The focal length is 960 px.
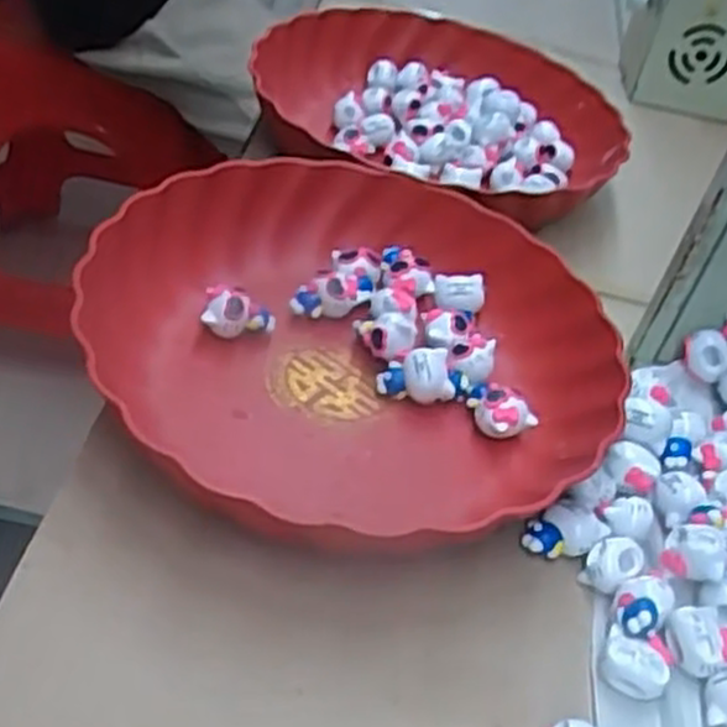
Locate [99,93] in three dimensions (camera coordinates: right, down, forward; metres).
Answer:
(-0.313, -0.320, 1.136)

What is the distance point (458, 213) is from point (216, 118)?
0.600m

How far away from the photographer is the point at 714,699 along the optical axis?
1.148 ft

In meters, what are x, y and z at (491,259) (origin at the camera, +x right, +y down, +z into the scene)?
(0.069, -0.056, 0.516)

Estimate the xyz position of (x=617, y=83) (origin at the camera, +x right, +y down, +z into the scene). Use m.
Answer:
(0.213, -0.235, 0.806)

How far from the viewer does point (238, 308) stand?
1.513 feet

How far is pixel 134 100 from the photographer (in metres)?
1.117

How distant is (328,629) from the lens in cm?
36.4

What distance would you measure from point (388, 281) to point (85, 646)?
0.814 ft

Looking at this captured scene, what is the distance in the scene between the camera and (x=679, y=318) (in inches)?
19.10

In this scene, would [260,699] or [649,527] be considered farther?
[649,527]

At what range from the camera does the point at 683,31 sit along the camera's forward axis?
2.480 feet

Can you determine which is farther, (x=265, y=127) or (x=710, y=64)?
(x=710, y=64)

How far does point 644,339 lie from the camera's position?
49.6 centimetres

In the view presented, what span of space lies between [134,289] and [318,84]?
0.316 metres

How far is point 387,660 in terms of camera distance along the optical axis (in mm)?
359

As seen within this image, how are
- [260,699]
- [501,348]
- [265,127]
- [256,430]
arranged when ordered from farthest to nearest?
[265,127], [501,348], [256,430], [260,699]

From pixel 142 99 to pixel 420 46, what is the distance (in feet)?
1.666

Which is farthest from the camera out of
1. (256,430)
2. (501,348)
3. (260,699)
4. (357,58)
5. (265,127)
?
(357,58)

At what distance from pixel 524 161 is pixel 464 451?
25.6 centimetres

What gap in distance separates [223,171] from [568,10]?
772mm

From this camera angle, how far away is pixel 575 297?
1.587 feet

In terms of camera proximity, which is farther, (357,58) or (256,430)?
(357,58)
